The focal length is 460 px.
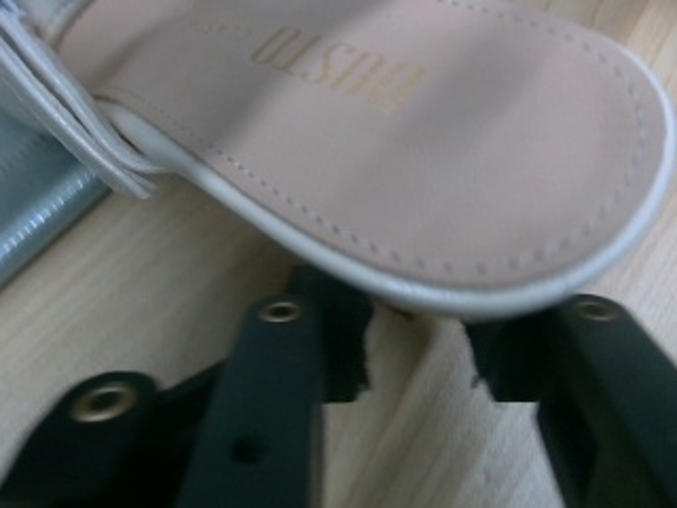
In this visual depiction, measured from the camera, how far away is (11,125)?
144mm

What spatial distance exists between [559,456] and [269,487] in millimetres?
48

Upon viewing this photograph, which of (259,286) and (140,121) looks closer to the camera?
(140,121)

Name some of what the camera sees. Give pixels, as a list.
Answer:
- smooth beige insole (396, 136)

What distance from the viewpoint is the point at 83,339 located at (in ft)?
0.401

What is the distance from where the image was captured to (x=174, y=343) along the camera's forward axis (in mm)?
120

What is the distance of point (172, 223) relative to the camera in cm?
13.2

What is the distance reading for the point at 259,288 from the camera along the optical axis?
0.124 meters

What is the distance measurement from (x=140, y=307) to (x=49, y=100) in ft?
0.174

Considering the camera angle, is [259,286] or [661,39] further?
[661,39]

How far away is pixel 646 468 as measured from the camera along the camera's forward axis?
46 mm

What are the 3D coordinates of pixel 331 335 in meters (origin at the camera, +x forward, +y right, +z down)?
(0.081, -0.001, 0.014)

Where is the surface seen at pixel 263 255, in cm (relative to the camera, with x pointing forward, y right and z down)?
(12.7, -2.0, 0.0)

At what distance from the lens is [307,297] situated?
0.274 ft

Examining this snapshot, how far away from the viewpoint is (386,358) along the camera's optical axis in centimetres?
11.5

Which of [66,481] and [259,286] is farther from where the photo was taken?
[259,286]

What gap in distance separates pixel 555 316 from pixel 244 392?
0.167 ft
